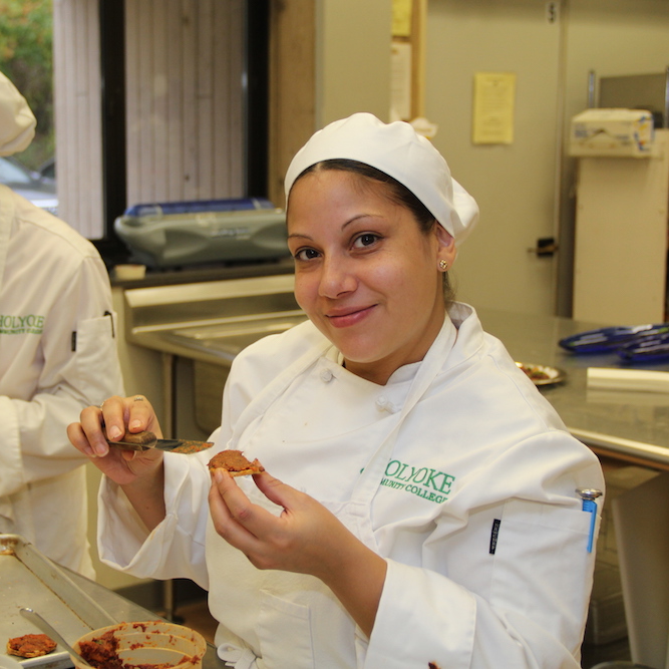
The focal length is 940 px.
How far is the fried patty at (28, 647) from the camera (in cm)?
124.3
